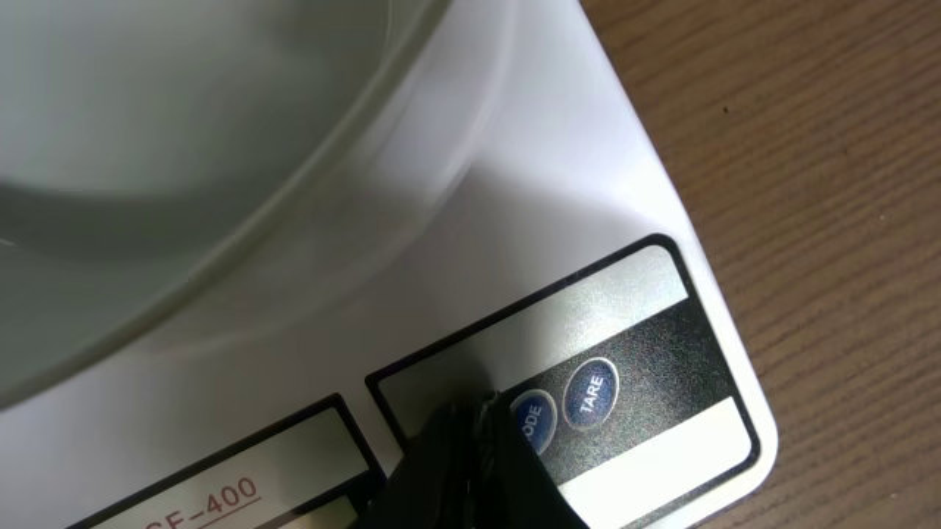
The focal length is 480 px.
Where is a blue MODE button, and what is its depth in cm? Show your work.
Location: (534, 404)
Opposite edges: (522, 394), (552, 437)
Size in pixels = sqrt((552 - 522)^2 + (437 - 394)^2) = 52 px
True size ≈ 1.1 cm
Distance from the camera = focal length * true size / size in pixels = 480 * 1.1 / 52 = 10.2 cm
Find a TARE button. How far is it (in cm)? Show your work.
Location: (590, 401)
Opposite edges: (575, 426), (607, 360)
Size in pixels = sqrt((607 - 575)^2 + (426 - 360)^2) = 73 px
True size ≈ 1.5 cm
Distance from the camera = focal length * true size / size in pixels = 480 * 1.5 / 73 = 9.9 cm
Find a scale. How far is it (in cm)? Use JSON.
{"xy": [547, 301], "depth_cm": 9.6}
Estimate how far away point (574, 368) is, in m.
0.098
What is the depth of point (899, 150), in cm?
12.2
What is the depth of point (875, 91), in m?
0.123
